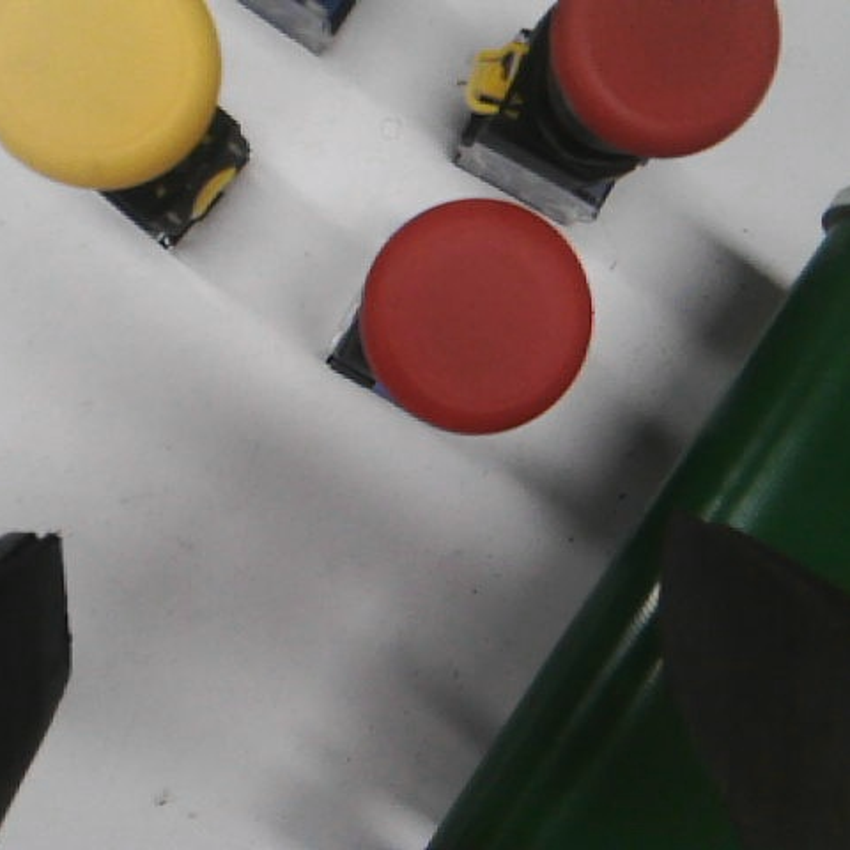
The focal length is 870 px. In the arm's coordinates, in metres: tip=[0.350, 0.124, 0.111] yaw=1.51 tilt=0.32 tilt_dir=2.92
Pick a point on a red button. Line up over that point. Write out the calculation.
Red button: at (477, 309)
Spot straight below the gripper: (330, 506)
Gap right in the picture ≈ 0.019 m
Gap up in the picture ≈ 0.045 m
Picture right, in the arm's axes = (cos(yaw), sin(yaw)) = (cos(1.51), sin(1.51)) = (0.061, 0.998)
Picture up, in the arm's axes = (-sin(yaw), cos(yaw)) = (-0.998, 0.061)
Move = gap right · picture right + gap up · picture up = 0.019 · (0.061, 0.998) + 0.045 · (-0.998, 0.061) = (-0.044, 0.022) m
Target = tip + move = (0.350, 0.124) + (-0.044, 0.022) = (0.306, 0.146) m
Length of the move = √((-0.044)² + 0.022²) = 0.049 m
Lined up already (within 0.02 m)? 0.049 ≥ 0.02, so no
